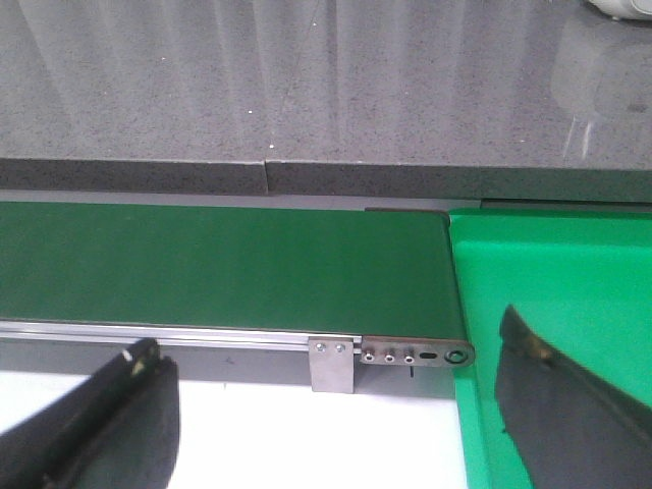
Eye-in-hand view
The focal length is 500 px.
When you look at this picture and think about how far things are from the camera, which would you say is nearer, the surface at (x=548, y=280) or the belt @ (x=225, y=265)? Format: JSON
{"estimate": "belt @ (x=225, y=265)"}

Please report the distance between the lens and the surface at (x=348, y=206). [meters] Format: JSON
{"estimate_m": 0.533}

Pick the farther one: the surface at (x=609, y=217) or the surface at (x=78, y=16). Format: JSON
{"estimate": "surface at (x=78, y=16)"}

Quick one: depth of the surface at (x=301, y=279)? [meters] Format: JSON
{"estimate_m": 0.410}

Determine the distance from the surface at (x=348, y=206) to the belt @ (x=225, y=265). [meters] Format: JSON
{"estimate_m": 0.165}

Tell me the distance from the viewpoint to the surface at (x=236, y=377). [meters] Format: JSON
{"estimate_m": 0.423}

